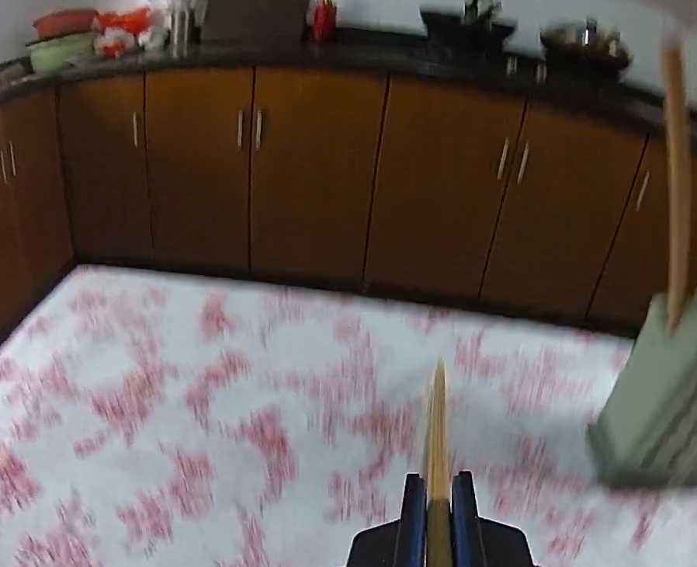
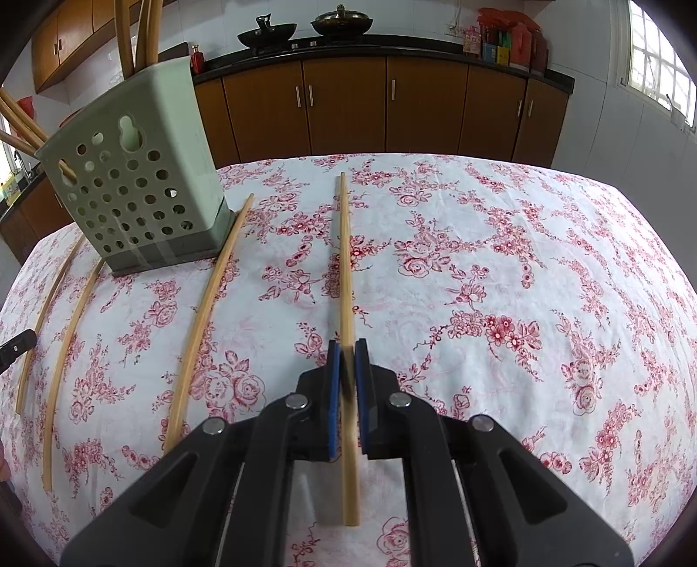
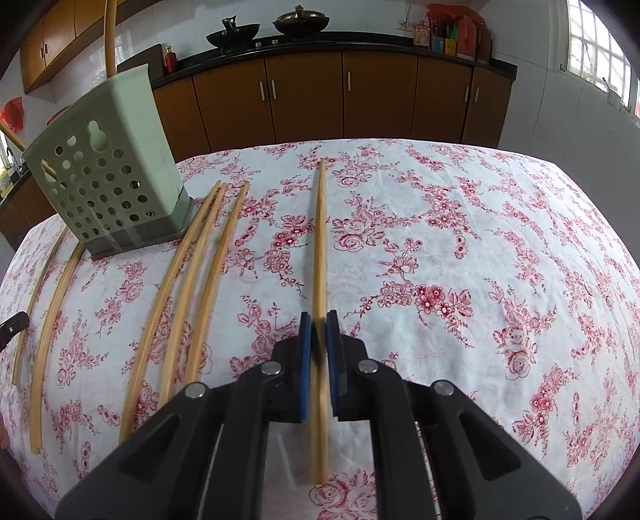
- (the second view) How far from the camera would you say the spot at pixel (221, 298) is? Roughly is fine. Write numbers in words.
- fifteen centimetres
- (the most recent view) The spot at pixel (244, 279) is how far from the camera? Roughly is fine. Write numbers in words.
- fifteen centimetres
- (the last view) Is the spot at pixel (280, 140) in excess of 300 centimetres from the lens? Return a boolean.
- false
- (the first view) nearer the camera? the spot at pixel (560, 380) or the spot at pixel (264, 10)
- the spot at pixel (560, 380)
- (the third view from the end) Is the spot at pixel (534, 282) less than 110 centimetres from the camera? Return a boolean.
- false
